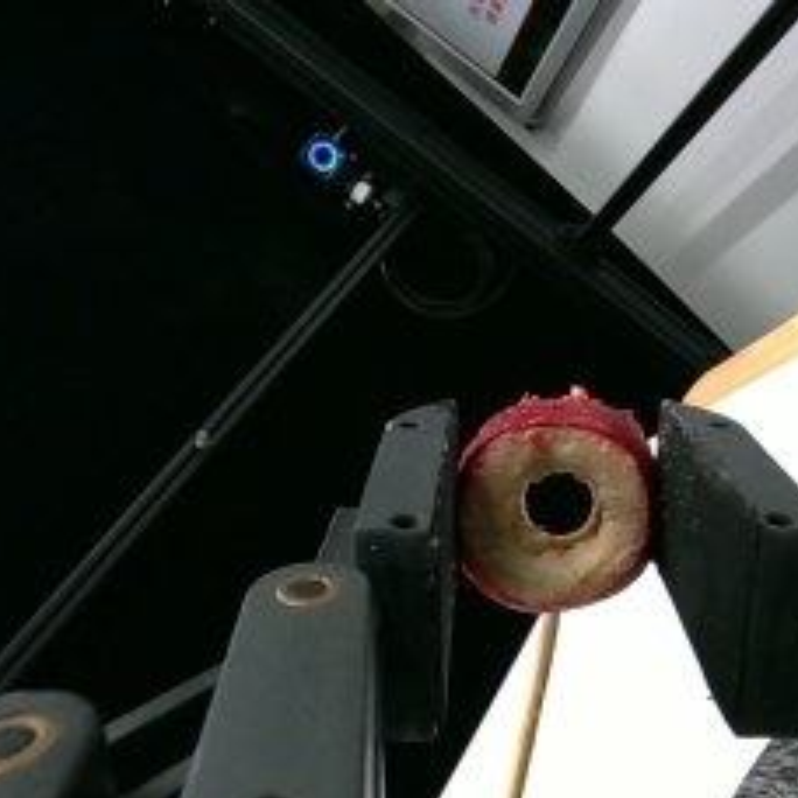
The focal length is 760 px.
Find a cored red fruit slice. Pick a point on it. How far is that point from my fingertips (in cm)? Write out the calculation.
Where the fingertips would meet: pixel (555, 463), depth ~ 11.2 cm
Cored red fruit slice: pixel (554, 460), depth ~ 10.4 cm
Ahead = object depth - fingertip depth = 10.4 - 11.2 = -0.8 cm
Right of the fingertips ~ -0.1 cm
Down from the fingertips ~ -0.1 cm
Distance = sqrt(ahead**2 + right**2 + down**2) = sqrt((-0.8)**2 + (-0.1)**2 + (-0.1)**2) = 0.8 cm
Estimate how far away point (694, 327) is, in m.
1.53
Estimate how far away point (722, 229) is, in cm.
158.4
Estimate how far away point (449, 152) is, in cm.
143.6
